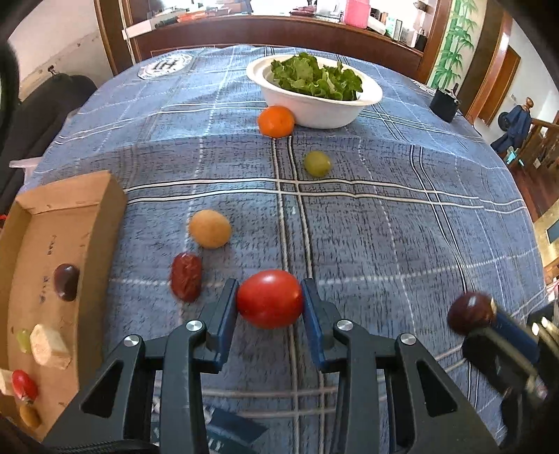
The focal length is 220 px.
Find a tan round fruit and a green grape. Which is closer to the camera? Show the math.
Tan round fruit: pixel (210, 229), depth ~ 13.1 cm
Green grape: pixel (317, 162), depth ~ 16.9 cm
Depths: 13.1 < 16.9
Closer to the camera: tan round fruit
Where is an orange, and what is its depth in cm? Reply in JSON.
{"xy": [276, 121], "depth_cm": 17.9}
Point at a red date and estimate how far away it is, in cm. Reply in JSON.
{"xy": [186, 277], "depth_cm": 11.8}
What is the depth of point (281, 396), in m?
0.098
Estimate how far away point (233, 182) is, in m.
0.171
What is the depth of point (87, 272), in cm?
9.8
